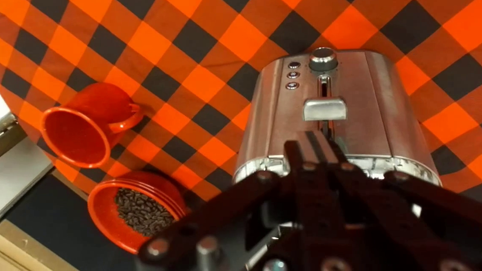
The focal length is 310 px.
**How far does the camera sit from the red mug?
A. 143.4 centimetres
B. 78.3 centimetres
C. 42.8 centimetres**
C. 42.8 centimetres

**Please work out how wide the red mug is.
A. 34.2 centimetres
B. 16.1 centimetres
C. 7.6 centimetres**
C. 7.6 centimetres

**I'm about to grab the round control knob at (322, 63). How wide is it?
A. 2.5 centimetres
B. 4.8 centimetres**
A. 2.5 centimetres

**How far does the red mug extend at its longest?
A. 11.8 centimetres
B. 6.7 centimetres**
A. 11.8 centimetres

